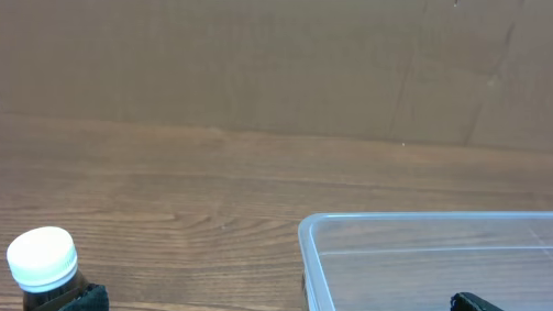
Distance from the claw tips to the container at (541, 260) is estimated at 30.9cm.
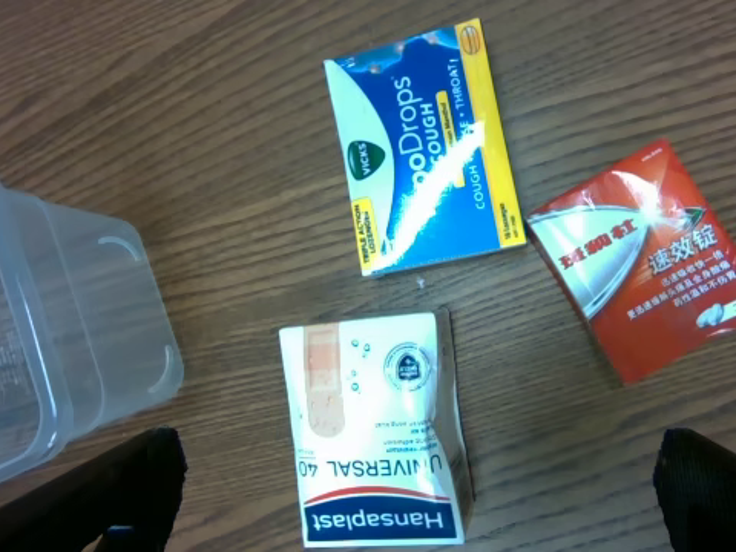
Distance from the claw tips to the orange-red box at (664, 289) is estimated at 16.5cm.
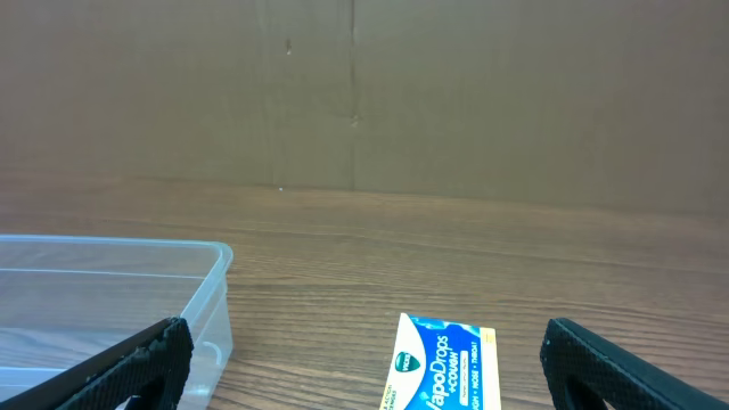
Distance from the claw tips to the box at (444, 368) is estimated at 21.0cm.
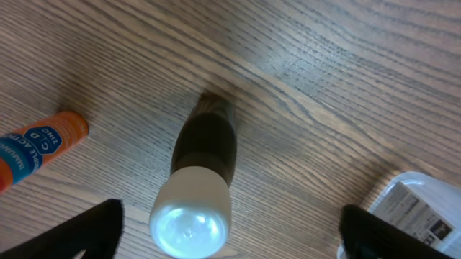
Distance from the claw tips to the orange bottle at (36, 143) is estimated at 12.9cm.
